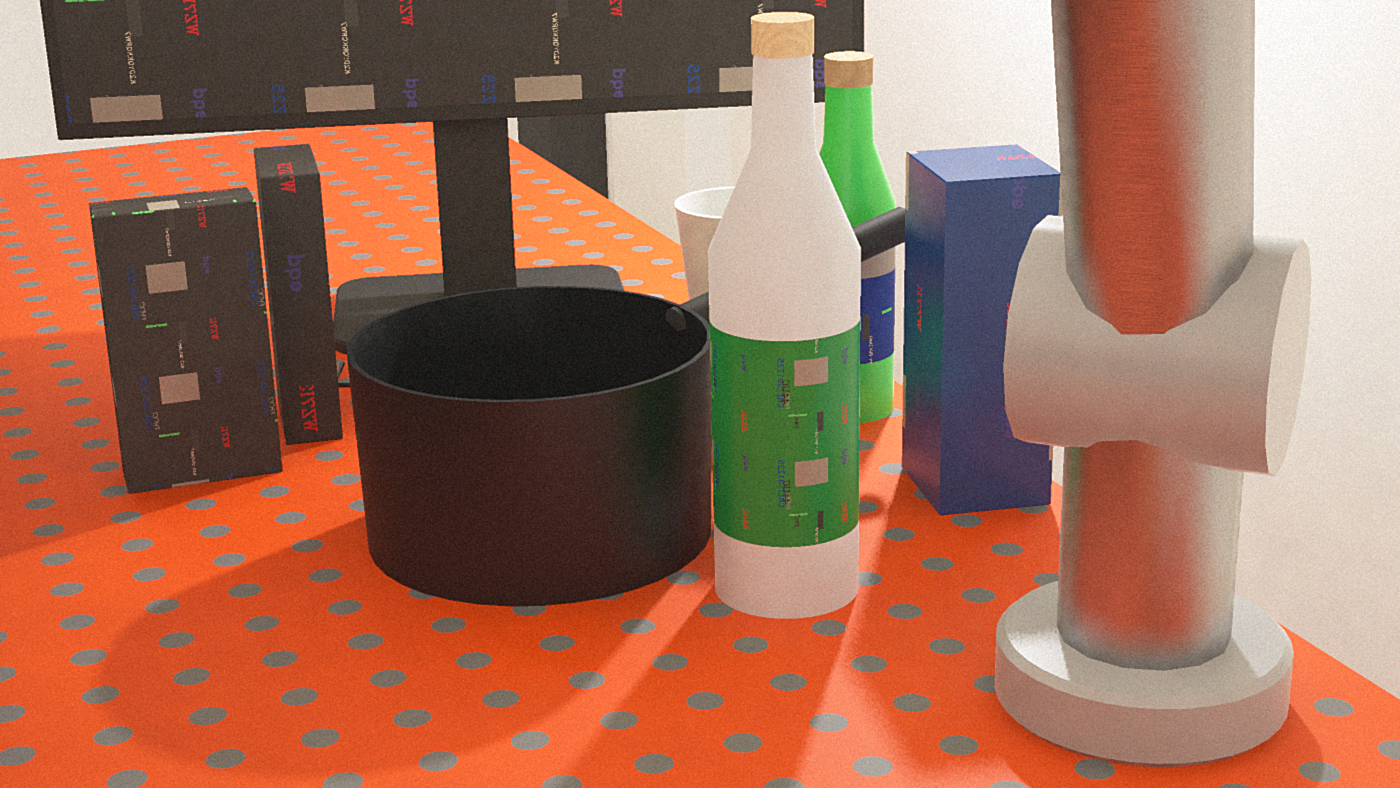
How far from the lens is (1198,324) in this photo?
84.1 cm

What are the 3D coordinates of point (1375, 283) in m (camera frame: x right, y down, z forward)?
(0.465, -0.076, 1.401)

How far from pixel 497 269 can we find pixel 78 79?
329 mm

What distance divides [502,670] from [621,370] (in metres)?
0.266

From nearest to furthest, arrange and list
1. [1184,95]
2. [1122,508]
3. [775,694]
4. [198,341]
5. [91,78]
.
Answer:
[1184,95] → [1122,508] → [775,694] → [198,341] → [91,78]

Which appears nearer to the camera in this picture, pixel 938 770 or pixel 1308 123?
pixel 938 770

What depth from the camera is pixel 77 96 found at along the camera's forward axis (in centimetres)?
144.2

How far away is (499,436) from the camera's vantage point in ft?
3.372

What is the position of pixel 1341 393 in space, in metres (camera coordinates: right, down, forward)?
(0.458, 0.000, 1.451)

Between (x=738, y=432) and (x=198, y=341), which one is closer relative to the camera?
(x=738, y=432)

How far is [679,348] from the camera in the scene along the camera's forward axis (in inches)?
46.14

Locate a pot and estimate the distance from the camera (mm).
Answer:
(544,461), 1034 mm

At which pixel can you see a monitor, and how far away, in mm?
(414, 81), 1470 mm

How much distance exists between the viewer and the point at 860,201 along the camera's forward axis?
4.125ft

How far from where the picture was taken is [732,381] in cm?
101.1

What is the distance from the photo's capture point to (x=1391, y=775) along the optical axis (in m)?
0.886

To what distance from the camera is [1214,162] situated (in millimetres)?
801

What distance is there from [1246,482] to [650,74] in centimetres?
55.5

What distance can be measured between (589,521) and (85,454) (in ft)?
1.324
